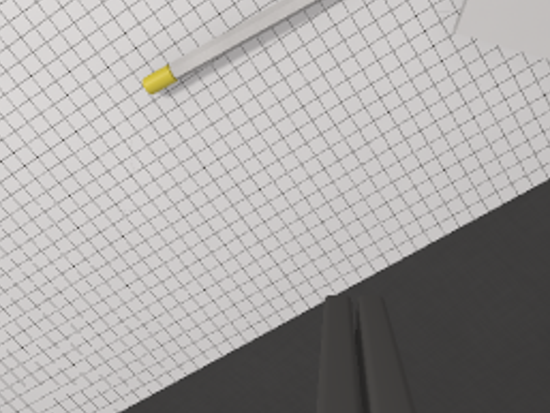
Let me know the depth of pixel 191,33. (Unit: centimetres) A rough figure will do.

around 33cm

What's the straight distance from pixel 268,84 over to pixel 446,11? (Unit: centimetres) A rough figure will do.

around 9cm

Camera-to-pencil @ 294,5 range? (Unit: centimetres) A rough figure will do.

around 32cm

